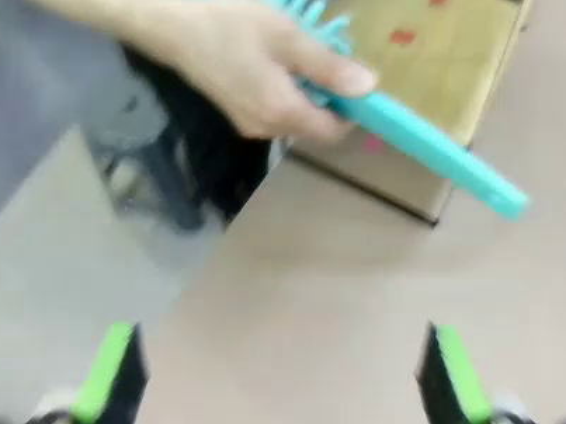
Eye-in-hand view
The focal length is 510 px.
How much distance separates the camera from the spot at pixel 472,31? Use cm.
Around 49.4 centimeters.
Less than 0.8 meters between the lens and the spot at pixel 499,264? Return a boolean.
true
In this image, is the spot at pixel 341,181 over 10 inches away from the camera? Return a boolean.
true
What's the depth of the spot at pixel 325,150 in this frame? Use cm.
That's 62.7 centimeters.
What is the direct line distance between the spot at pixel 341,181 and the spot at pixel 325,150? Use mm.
About 48 millimeters, straight-line.
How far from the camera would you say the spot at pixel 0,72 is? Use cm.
That's 189.6 centimeters.
